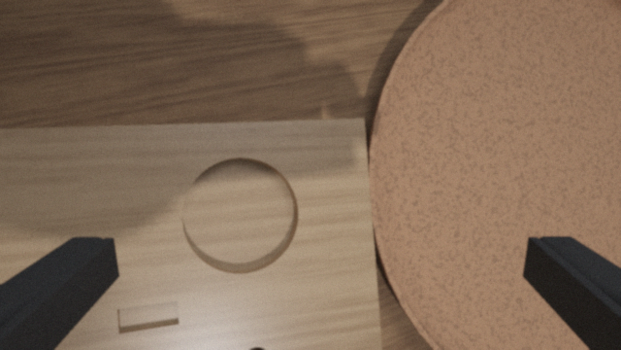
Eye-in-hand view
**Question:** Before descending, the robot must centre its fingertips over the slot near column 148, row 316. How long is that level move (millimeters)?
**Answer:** 53 millimeters.

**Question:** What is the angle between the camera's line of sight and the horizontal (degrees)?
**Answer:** 73°.

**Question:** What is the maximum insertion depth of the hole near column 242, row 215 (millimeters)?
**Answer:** 7 millimeters.

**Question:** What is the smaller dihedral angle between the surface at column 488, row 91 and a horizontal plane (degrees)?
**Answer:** 0°.

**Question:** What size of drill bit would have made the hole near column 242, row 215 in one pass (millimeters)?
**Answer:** 43 millimeters.

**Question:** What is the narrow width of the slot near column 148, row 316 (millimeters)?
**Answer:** 8 millimeters.

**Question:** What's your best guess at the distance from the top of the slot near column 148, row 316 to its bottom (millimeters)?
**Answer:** 3 millimeters.

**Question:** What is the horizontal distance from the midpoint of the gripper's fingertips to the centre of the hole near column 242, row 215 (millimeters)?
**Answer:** 16 millimeters.

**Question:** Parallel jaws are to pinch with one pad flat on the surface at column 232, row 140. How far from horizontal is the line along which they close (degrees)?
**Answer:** 90°.

